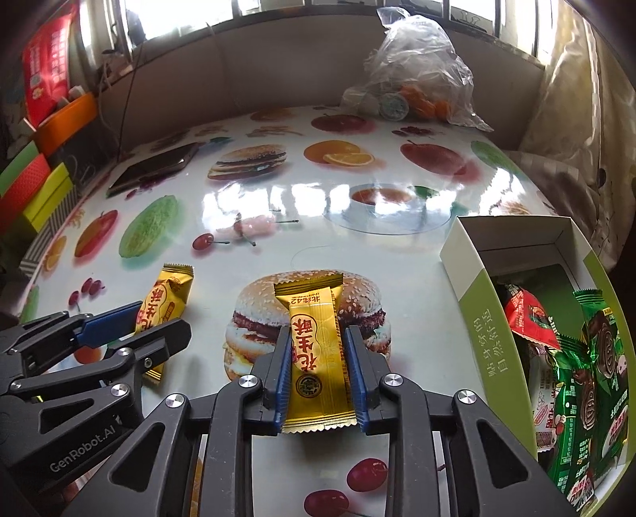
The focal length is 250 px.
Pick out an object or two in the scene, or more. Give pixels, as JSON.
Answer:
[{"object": "clear plastic bag", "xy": [417, 72]}]

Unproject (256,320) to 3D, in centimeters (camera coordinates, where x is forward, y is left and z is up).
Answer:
(13.8, 3.5, -2.9)

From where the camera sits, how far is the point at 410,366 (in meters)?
0.115

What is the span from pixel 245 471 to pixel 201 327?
0.108 meters

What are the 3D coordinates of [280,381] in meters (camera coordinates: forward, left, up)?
(0.080, 0.013, -0.040)

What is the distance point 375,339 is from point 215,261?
121 mm

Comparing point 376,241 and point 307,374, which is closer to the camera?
point 307,374

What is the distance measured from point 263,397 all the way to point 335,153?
252 millimetres

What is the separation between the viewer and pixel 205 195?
0.222 metres

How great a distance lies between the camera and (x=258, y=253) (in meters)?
0.169

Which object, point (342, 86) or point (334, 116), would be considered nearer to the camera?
point (334, 116)

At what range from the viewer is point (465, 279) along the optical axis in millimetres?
122

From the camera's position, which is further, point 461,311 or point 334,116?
point 334,116

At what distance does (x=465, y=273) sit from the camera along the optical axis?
0.396ft

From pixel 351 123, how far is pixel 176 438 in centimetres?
38.1

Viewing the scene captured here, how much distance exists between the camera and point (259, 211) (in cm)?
19.7

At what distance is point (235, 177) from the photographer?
23.7cm

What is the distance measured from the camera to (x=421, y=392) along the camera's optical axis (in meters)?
0.069
